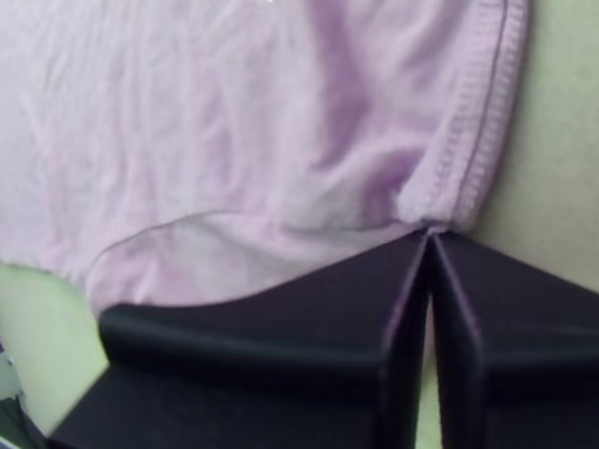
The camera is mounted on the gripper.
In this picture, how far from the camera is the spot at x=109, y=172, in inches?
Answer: ~8.2 inches
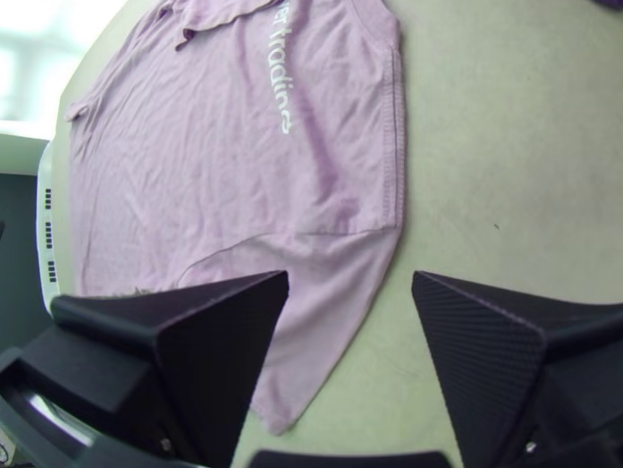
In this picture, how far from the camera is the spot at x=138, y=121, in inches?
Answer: ~11.7 inches
